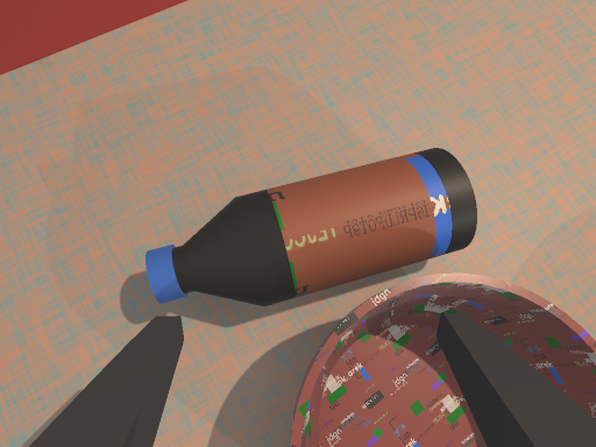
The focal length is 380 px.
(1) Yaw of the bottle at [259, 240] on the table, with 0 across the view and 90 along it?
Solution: 16 degrees
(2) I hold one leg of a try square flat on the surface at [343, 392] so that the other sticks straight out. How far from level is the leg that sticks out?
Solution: 90 degrees
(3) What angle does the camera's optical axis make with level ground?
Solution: 73 degrees
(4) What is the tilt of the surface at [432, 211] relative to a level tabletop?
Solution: 21 degrees
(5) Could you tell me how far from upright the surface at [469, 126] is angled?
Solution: 90 degrees
